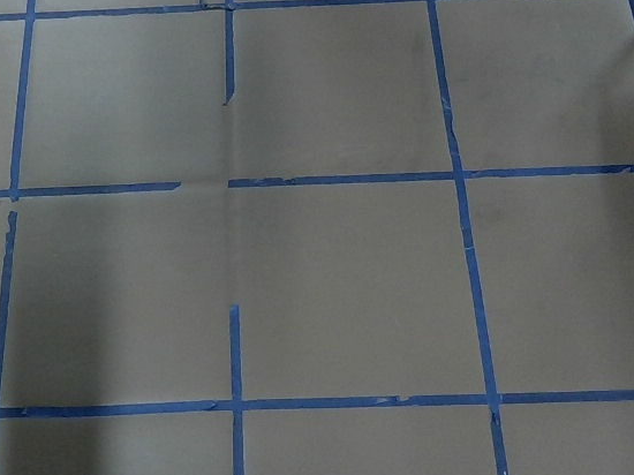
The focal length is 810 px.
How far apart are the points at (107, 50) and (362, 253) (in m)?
0.39
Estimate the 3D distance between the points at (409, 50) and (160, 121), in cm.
30.3
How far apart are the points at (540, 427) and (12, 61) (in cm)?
69.9
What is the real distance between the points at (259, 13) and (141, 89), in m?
0.17
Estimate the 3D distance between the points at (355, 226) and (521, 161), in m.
0.20
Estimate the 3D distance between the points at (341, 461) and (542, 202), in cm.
34.7
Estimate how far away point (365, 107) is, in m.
0.91
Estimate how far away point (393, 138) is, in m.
0.90
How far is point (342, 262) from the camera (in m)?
0.84
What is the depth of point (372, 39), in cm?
95.0
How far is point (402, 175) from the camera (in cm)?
87.5
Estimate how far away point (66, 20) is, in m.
0.99
